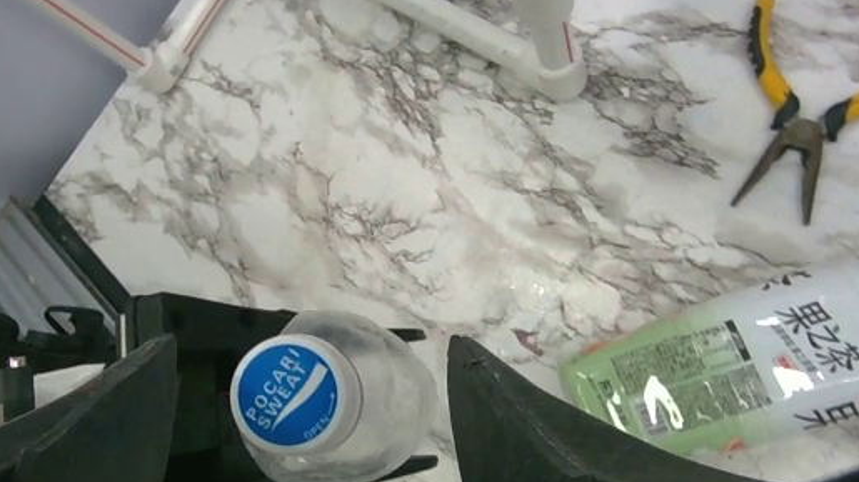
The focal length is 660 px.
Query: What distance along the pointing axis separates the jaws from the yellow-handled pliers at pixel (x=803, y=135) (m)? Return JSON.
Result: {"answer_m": 0.252}
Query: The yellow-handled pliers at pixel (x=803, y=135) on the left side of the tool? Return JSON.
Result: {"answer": false}
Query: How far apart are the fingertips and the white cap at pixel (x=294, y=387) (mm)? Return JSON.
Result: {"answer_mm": 13}
